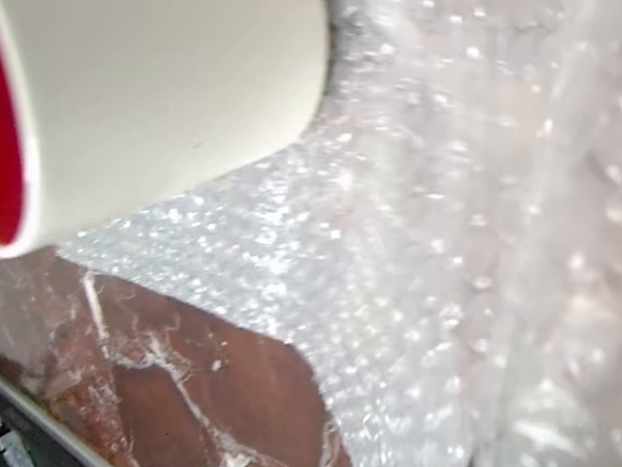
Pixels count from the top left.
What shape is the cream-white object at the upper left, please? Roughly cylindrical
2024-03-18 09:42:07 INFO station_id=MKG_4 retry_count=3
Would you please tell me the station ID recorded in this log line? MKG_4
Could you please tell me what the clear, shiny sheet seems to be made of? Clear plastic
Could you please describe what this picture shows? A cream-white mug or cup with a red inside lies on its side by a sheet of clear bubble wrap, on a reddish-brown surface with white veins.
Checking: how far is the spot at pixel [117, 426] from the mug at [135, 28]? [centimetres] 32.4cm
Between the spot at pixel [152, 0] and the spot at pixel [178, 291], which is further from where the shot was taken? It's the spot at pixel [178, 291].
